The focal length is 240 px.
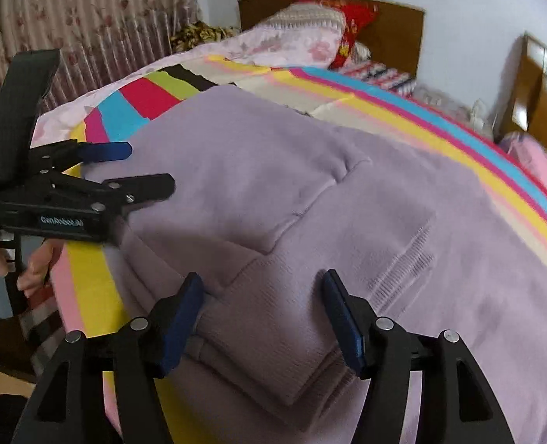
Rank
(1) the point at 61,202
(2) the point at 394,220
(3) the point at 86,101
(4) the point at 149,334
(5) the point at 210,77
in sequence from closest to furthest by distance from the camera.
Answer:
(4) the point at 149,334 → (1) the point at 61,202 → (2) the point at 394,220 → (5) the point at 210,77 → (3) the point at 86,101

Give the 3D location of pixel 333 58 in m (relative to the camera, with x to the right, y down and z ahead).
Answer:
(0.303, -0.791, 0.947)

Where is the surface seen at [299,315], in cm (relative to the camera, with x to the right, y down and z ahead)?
(1.3, 4.5, 10.8)

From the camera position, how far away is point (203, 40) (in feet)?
4.63

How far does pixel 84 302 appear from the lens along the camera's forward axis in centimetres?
13.2

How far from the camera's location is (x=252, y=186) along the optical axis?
16.7 cm

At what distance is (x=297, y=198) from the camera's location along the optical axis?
15.4 cm

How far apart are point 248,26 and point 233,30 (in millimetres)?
140

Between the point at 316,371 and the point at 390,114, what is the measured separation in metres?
0.36

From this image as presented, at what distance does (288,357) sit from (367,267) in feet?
0.21

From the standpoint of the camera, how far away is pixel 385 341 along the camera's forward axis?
0.07 m

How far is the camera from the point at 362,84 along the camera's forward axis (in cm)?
40.6

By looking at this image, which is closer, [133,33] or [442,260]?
[442,260]

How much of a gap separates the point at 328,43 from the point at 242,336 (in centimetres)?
123.1

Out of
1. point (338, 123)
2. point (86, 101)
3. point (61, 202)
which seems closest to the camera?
point (61, 202)

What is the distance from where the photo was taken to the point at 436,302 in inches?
5.25

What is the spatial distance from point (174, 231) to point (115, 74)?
6.684 feet

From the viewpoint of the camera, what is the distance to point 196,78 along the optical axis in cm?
41.0

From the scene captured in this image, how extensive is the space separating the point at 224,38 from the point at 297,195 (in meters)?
2.06

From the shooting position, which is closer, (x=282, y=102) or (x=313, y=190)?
(x=313, y=190)

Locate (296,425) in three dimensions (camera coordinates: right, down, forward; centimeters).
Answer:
(1.2, 9.4, 8.1)

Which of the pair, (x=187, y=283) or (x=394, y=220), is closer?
(x=187, y=283)

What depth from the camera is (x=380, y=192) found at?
0.502ft
